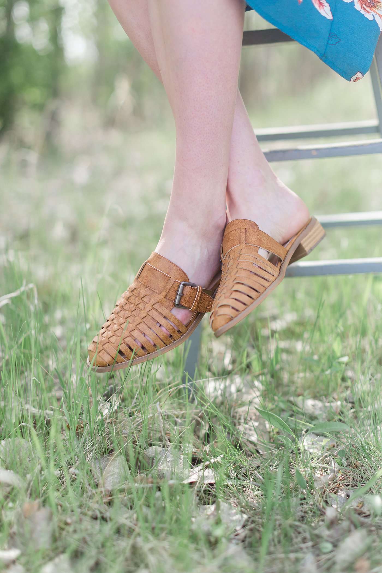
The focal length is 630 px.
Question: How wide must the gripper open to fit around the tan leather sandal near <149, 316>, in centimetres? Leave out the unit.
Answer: 9.3

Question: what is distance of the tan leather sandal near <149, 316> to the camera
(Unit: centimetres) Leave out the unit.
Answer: 77.8

